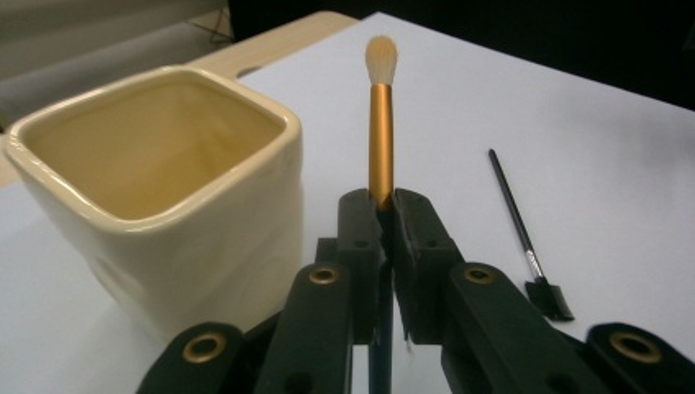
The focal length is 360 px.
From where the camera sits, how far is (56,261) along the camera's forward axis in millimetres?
207

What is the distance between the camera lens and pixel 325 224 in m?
0.246

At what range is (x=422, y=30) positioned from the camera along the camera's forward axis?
1.705ft

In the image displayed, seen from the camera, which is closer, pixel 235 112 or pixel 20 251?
pixel 235 112

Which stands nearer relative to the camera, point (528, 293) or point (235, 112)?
point (235, 112)

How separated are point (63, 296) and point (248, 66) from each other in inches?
12.80

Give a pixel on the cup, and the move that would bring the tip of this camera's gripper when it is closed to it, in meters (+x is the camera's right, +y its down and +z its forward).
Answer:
(163, 189), offset (-0.107, -0.010, 0.073)

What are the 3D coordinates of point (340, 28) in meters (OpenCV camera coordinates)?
(-0.010, -0.258, 0.545)

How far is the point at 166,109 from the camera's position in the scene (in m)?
0.167

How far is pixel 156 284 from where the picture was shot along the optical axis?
0.378 ft

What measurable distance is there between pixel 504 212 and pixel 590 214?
74 millimetres

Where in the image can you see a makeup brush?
(381, 123)

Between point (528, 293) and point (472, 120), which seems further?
point (472, 120)

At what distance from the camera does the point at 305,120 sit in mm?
331

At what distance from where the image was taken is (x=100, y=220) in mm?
98

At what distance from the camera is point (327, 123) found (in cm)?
33.0

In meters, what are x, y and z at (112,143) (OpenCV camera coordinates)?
(-0.102, -0.023, 0.154)

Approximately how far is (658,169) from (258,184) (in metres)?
0.385

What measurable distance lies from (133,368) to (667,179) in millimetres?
436
